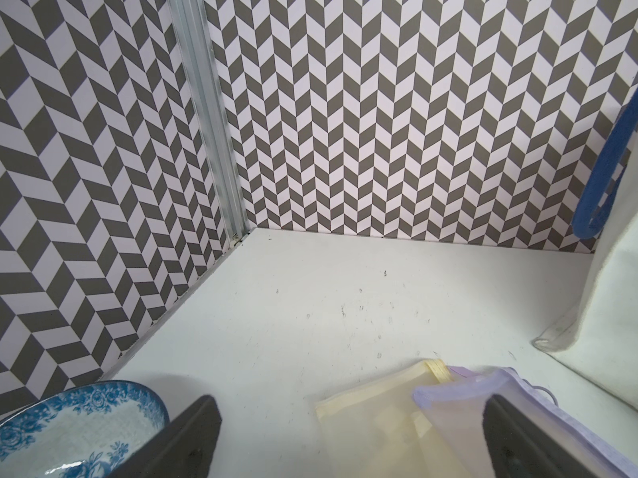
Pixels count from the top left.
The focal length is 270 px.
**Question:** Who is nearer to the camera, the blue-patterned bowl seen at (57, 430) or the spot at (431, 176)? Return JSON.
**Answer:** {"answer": "blue-patterned bowl seen at (57, 430)"}

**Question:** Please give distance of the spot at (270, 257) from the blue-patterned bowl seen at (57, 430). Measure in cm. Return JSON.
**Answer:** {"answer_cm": 28.0}

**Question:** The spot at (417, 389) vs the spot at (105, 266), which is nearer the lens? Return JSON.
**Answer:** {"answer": "spot at (417, 389)"}

